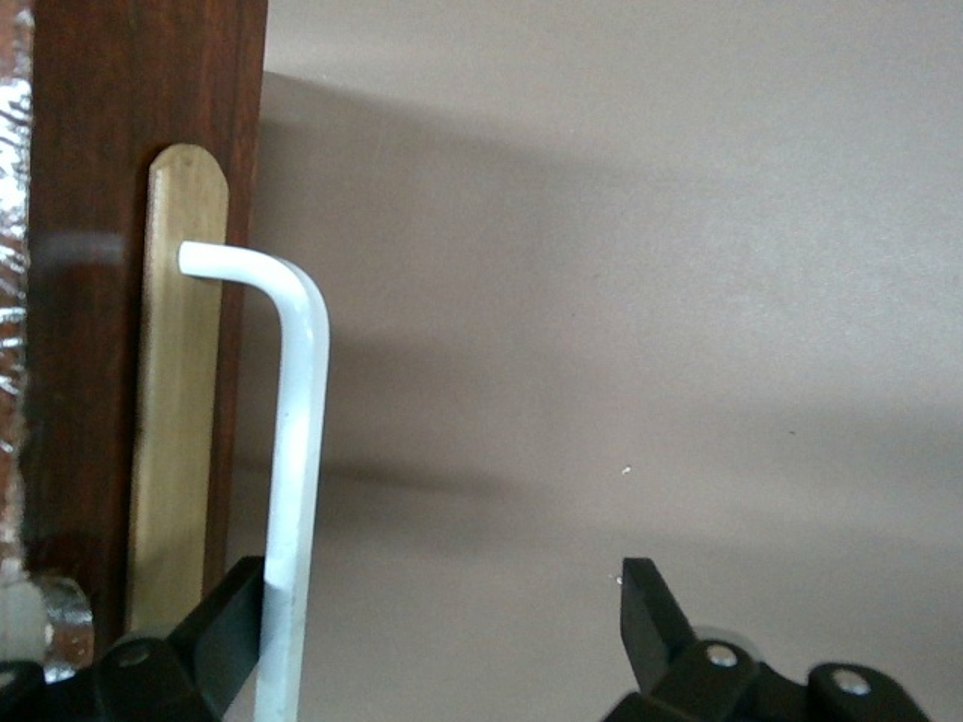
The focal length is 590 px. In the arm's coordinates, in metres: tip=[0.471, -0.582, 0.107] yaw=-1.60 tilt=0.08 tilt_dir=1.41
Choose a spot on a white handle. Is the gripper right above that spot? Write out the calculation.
White handle: pixel (306, 331)
Where the gripper would land: (483, 478)
Gap right in the picture ≈ -0.024 m
Gap up in the picture ≈ 0.073 m
Picture right, in the arm's axes = (cos(yaw), sin(yaw)) = (cos(-1.60), sin(-1.60)) = (-0.029, -1.000)
Picture up, in the arm's axes = (-sin(yaw), cos(yaw)) = (1.000, -0.029)
Move = gap right × picture right + gap up × picture up = -0.024 × (-0.029, -1.000) + 0.073 × (1.000, -0.029) = (0.074, 0.022) m
New position = tip + move = (0.471, -0.582) + (0.074, 0.022) = (0.545, -0.560) m
Distance to move = √(0.074² + 0.022²) = 0.077 m
Lined up (within 0.02 m)? 0.077 ≥ 0.02, so no
